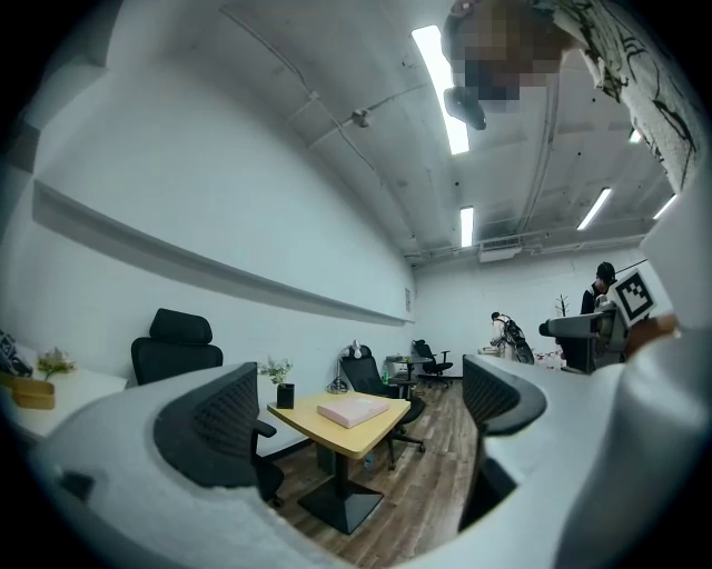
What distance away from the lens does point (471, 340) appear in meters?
3.45

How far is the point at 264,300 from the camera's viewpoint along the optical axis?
1161 mm

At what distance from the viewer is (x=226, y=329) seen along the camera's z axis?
35.14 inches

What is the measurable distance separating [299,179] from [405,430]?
2.88 meters

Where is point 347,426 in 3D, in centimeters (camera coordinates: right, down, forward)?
(-5.6, 61.3, 58.1)

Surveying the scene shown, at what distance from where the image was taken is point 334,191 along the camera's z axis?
185.9 cm

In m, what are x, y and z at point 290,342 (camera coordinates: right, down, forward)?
(-0.587, 0.516, 1.308)

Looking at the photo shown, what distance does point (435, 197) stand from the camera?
2.49 metres

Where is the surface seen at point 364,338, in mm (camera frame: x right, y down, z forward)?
(50, 799, 2286)

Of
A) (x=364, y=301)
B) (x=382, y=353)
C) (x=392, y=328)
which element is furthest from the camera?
(x=392, y=328)

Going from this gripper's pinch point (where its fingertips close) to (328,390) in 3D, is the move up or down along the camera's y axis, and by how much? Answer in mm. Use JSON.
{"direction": "down", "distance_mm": 727}

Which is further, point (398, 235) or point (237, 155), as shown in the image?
point (398, 235)

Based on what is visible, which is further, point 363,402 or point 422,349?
point 422,349

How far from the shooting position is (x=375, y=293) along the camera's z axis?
7.970ft

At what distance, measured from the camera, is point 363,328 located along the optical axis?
2.29 m

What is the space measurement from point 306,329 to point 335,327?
410 millimetres

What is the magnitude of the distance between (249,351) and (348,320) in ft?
3.97

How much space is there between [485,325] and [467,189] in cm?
301.2

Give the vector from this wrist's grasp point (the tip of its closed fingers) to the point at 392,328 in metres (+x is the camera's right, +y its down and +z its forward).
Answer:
(0.596, 0.850, 3.033)

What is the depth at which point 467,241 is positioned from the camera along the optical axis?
2.79 meters

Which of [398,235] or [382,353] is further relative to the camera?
[398,235]

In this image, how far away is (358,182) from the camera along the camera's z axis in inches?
82.39

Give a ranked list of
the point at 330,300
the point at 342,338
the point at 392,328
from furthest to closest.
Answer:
the point at 392,328
the point at 342,338
the point at 330,300

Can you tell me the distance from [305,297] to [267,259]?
0.55 metres

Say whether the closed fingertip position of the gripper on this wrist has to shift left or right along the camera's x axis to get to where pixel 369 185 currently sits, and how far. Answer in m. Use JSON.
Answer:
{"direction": "right", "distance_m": 0.117}

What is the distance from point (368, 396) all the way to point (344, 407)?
0.36m

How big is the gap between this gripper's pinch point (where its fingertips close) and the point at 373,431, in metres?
0.72
